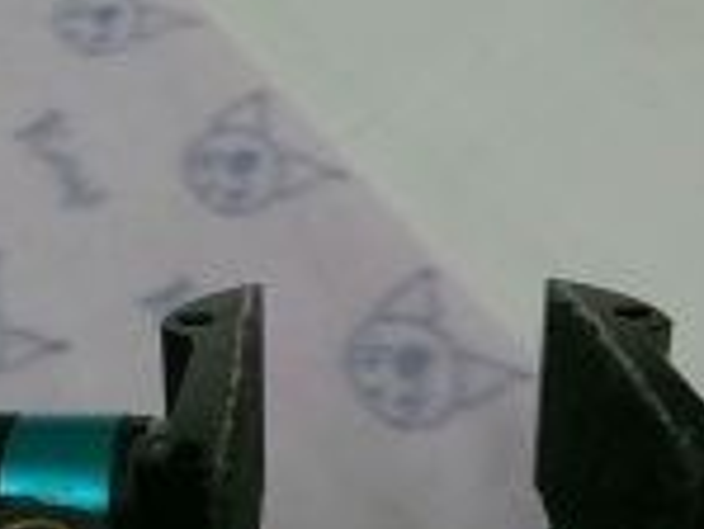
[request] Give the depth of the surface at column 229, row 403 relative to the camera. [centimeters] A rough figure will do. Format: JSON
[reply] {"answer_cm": 8}
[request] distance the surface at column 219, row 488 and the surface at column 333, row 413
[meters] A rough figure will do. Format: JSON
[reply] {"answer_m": 0.10}
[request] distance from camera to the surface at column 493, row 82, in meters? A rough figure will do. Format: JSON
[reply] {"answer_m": 0.23}
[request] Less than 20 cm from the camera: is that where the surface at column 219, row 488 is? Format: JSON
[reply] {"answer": true}
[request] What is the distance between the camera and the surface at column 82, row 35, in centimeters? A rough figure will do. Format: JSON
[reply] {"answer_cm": 24}
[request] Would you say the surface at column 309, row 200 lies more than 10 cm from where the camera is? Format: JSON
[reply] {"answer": true}
